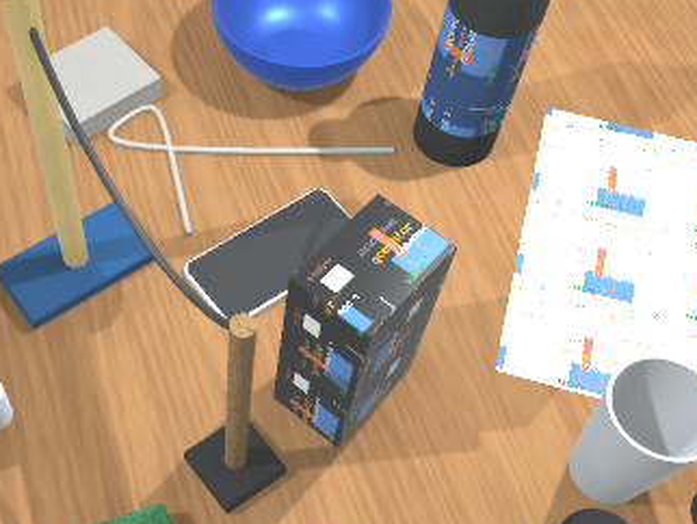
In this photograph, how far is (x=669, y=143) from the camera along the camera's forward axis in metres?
0.940

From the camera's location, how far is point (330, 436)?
71.2 cm

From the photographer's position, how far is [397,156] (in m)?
0.892

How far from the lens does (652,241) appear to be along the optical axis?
2.857 feet

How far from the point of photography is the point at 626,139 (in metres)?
0.937

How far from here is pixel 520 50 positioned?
791 mm

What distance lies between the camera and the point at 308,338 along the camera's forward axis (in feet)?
2.077

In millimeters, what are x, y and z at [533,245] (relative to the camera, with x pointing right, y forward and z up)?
(159, 852, 12)

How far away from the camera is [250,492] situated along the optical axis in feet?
2.212

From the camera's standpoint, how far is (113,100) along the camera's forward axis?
859 millimetres
